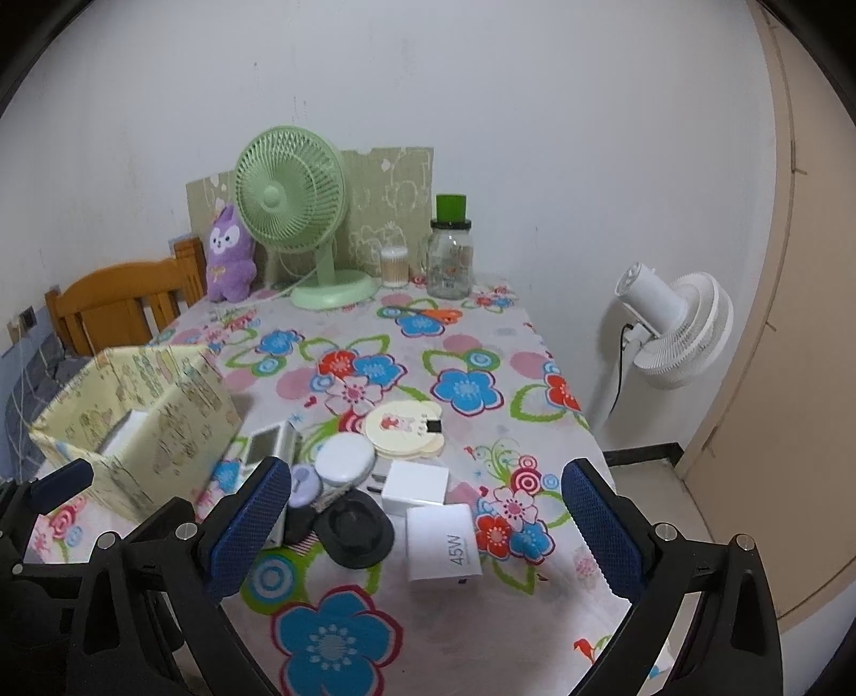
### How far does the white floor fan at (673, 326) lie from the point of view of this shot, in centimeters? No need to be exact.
Somewhere near 54 centimeters.

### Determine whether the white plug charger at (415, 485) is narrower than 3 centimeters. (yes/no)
No

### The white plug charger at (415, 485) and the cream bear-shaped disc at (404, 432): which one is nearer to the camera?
The white plug charger is in front.

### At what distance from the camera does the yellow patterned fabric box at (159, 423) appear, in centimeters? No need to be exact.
Roughly 18 centimeters.

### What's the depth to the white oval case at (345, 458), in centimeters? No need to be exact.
Somewhere near 26 centimeters.

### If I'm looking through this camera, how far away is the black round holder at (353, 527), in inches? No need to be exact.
Around 8 inches.

